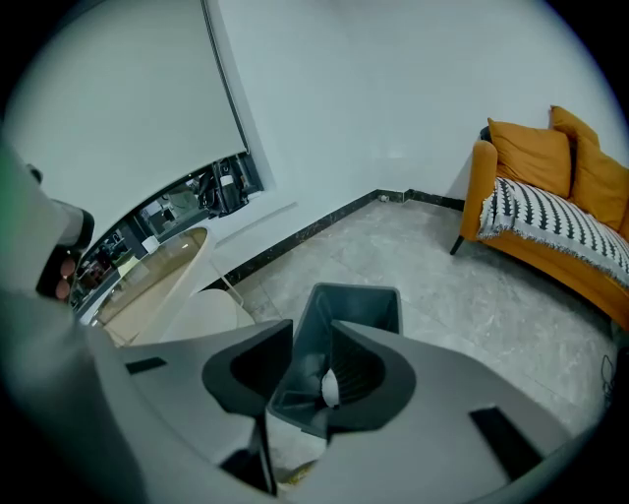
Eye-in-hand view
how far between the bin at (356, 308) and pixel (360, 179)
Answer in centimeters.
110.6 centimeters
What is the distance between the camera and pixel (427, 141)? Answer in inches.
30.6 inches
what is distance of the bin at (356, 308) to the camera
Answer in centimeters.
31.8 centimeters
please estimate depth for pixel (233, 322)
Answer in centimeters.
39.6 centimeters
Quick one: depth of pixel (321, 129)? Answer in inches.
30.6 inches
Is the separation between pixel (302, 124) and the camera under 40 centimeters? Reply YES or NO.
NO
